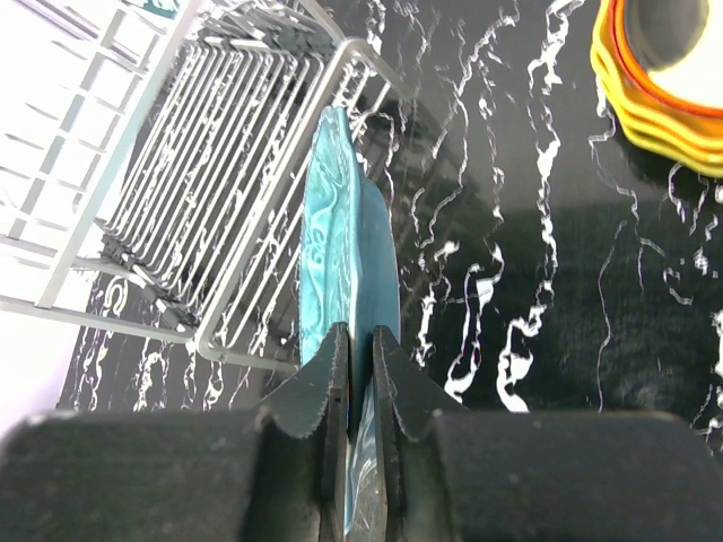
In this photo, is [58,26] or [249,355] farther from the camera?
[58,26]

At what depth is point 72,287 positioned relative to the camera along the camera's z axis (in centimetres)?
78.4

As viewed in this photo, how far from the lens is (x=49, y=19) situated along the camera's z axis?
0.742 metres

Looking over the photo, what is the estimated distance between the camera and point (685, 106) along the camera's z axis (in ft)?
0.777

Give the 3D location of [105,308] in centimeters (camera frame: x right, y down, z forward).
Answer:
(-40.5, 5.1, 68.3)

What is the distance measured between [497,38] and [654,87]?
18.2 centimetres

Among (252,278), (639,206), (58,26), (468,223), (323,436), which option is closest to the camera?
(323,436)

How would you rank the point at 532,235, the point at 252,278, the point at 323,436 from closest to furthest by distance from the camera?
the point at 323,436, the point at 532,235, the point at 252,278

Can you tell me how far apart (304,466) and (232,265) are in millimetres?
331

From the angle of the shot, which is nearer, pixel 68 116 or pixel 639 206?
pixel 639 206

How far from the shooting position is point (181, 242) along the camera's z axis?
602 millimetres

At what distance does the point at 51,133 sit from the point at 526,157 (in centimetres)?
40.7

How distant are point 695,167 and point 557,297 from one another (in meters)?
0.110

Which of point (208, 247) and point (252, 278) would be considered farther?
point (208, 247)

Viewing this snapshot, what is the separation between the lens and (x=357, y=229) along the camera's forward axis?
14.2 centimetres

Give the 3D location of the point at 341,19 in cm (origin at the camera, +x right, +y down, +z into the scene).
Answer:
(-2.9, -30.8, 52.7)

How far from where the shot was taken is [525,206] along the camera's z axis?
33.3 centimetres

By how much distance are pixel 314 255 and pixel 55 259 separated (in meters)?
0.232

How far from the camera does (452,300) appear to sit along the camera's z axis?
34.8cm

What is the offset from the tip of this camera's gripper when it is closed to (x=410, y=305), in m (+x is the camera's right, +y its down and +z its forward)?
(0.039, 0.005, 0.220)

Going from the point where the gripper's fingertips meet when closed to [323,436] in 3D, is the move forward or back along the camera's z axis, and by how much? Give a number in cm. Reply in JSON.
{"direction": "back", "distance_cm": 8.2}

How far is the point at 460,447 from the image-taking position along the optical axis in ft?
0.119

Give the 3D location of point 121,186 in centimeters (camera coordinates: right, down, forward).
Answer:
(-42.9, -15.6, 77.0)

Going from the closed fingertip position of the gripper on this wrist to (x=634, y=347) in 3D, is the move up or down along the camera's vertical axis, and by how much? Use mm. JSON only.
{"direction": "down", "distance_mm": 24}

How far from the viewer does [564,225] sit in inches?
12.31

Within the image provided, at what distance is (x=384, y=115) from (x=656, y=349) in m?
0.314

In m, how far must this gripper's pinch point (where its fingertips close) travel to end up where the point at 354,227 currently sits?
0.036
